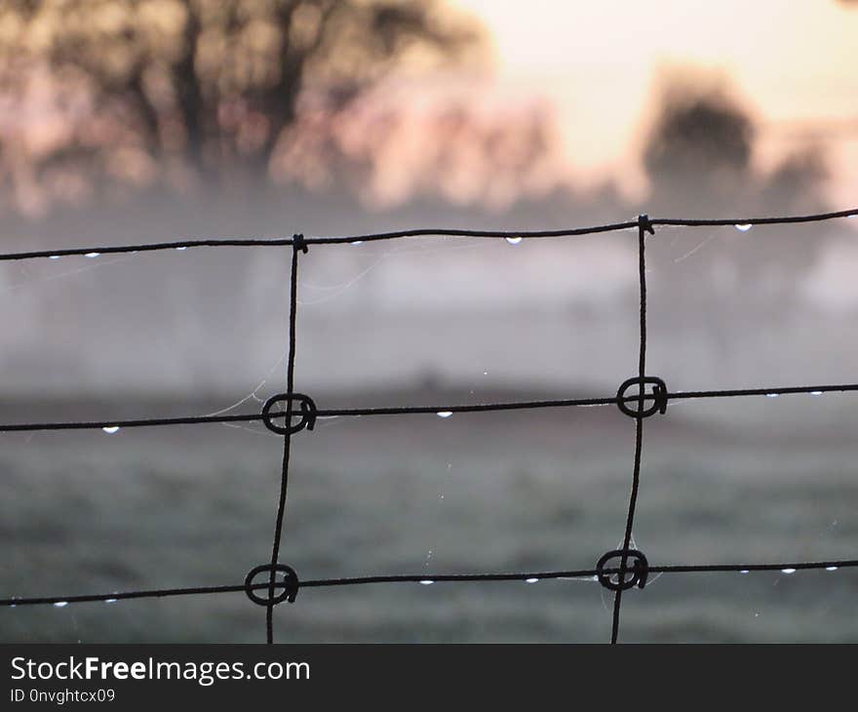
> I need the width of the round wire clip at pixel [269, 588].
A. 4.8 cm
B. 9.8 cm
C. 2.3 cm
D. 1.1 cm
C
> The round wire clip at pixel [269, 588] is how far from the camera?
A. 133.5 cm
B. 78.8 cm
B
